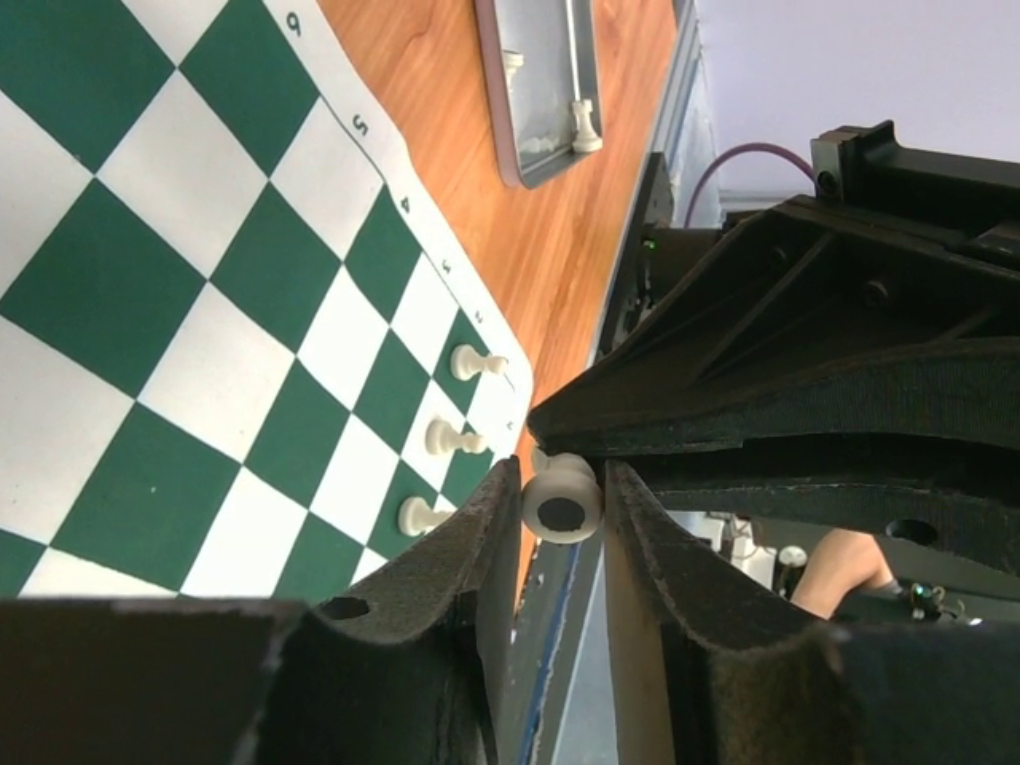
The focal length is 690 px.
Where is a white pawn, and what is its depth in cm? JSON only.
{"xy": [469, 362], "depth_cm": 30.6}
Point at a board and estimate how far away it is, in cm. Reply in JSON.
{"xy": [187, 298], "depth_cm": 17.8}
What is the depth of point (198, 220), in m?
0.178
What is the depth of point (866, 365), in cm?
12.0
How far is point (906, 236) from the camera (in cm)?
13.5
